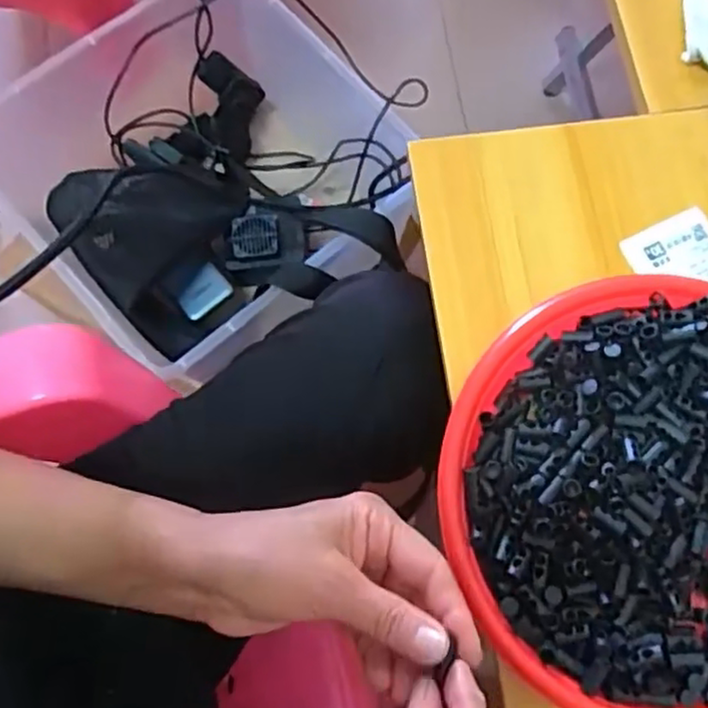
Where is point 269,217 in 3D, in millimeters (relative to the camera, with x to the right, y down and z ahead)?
(-77, -129, 689)

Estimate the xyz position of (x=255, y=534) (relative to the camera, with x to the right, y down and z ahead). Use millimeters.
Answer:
(-42, 80, 300)

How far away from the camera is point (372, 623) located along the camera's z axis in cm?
28.4

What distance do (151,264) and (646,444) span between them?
496 millimetres

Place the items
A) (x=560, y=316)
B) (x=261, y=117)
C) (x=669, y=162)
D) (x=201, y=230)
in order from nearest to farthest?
(x=560, y=316) → (x=669, y=162) → (x=201, y=230) → (x=261, y=117)

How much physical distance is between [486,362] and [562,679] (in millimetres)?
167

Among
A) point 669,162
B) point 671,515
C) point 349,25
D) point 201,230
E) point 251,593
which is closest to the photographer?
point 251,593

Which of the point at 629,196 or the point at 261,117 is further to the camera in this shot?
the point at 261,117

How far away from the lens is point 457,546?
1.125 feet

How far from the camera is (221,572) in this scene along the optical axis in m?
0.29

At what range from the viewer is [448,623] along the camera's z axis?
0.943 ft

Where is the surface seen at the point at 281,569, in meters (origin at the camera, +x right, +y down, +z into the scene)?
(-0.030, 0.092, 0.288)

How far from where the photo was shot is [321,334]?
18.15 inches

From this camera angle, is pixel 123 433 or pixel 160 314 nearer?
pixel 123 433

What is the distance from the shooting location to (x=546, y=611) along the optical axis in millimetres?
332

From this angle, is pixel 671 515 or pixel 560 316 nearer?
pixel 671 515

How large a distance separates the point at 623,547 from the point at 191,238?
0.50 metres

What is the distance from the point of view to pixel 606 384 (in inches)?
14.32

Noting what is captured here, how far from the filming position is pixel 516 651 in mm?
321

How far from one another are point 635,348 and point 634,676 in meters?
0.17

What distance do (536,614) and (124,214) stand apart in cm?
52.8

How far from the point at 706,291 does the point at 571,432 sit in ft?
0.37

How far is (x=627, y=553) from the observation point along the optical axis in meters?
0.34
